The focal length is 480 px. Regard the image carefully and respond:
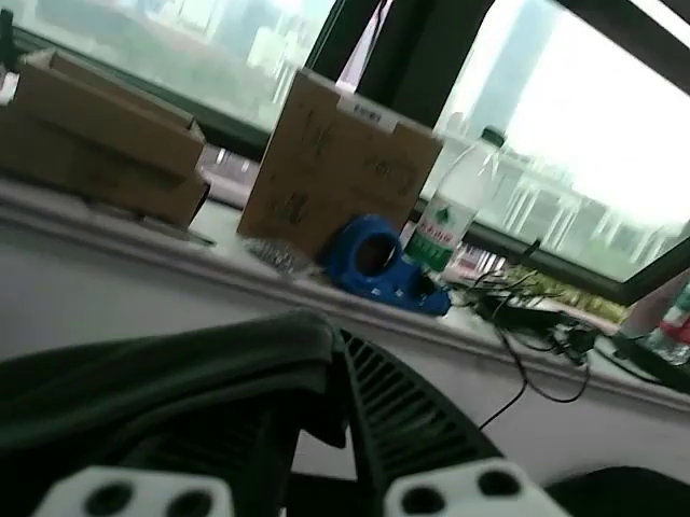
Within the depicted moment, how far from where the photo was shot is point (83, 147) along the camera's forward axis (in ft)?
1.609

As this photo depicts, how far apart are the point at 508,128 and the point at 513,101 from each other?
0.155ft

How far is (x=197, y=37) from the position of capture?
78.4 cm

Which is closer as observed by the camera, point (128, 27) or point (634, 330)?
point (128, 27)

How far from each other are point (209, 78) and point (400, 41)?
1.062ft

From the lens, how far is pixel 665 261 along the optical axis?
1.056m

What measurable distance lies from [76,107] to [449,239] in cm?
47.7

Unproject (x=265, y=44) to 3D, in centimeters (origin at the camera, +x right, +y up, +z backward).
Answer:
(-15.4, 35.5, -80.8)

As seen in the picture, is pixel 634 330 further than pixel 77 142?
Yes

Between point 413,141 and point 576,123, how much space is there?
47.7 centimetres

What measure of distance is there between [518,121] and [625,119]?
0.229m

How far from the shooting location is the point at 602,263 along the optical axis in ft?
3.477

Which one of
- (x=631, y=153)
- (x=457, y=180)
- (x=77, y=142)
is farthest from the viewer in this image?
(x=631, y=153)

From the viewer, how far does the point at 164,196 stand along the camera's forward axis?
0.534 metres

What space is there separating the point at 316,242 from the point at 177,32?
1.438 ft

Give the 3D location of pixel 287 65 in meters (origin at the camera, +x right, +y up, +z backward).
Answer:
(-0.121, 0.328, -0.825)

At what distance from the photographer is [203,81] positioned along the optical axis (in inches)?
31.83

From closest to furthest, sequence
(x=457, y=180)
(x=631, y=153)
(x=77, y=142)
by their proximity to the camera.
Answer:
1. (x=77, y=142)
2. (x=457, y=180)
3. (x=631, y=153)

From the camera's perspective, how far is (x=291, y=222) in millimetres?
607

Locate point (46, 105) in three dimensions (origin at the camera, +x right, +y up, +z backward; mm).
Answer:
(-297, 147, -464)

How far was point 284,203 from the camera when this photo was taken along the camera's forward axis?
0.596 metres

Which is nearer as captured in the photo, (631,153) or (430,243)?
(430,243)

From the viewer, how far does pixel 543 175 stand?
0.948 meters
